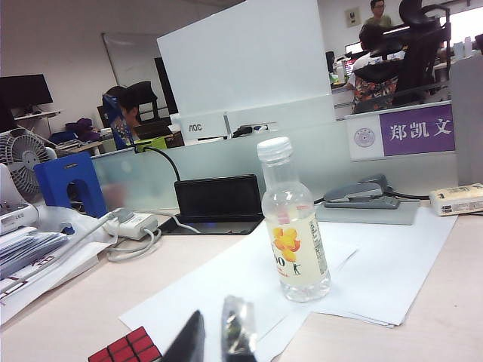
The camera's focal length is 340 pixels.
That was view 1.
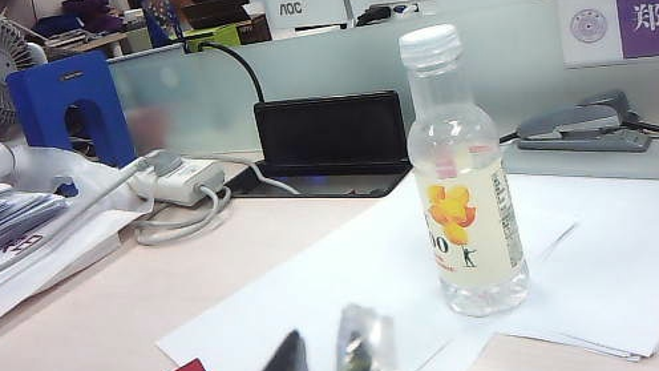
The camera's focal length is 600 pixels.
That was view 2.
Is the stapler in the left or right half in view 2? right
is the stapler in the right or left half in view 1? right
